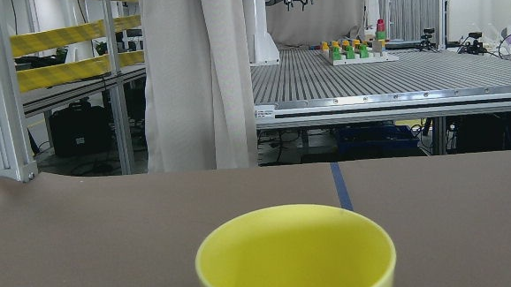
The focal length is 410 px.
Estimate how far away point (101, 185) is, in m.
0.49
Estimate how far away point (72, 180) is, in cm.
51.7
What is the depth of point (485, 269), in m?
0.28
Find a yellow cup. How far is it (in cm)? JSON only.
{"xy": [293, 259], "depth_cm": 20.0}
